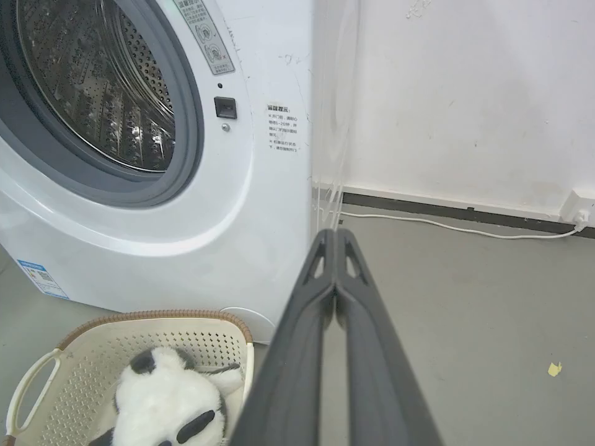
**please estimate depth for the cream basket at x=119, y=337
[centimeters]**
approximately 53.8 cm

**How much is the distance from the cream basket at x=119, y=337 to the washing machine at x=267, y=56, in centimeters?**
approximately 51.5 cm

**camera-to-panda-like plush laundry at x=165, y=405 minus camera-to-washing machine at x=267, y=56, in centimeters?**
approximately 16.3 cm

